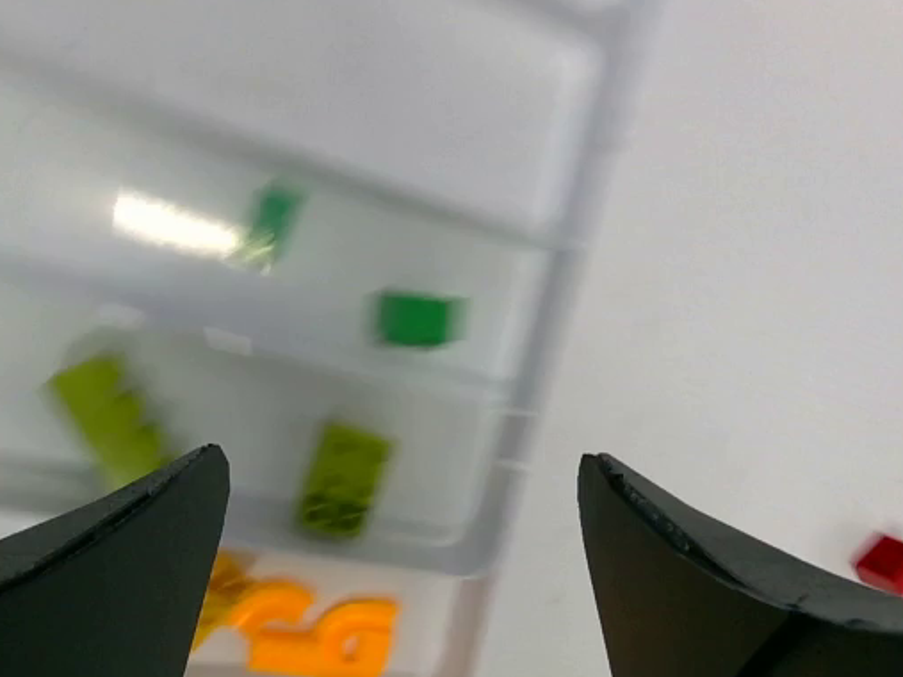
Want the orange bricks farther from the image centre? Push it from which side, right or left?
A. left B. right
B
What sign is the orange bricks's horizontal offset from centre if leftward counts as positive, positive or negative?
A. positive B. negative
A
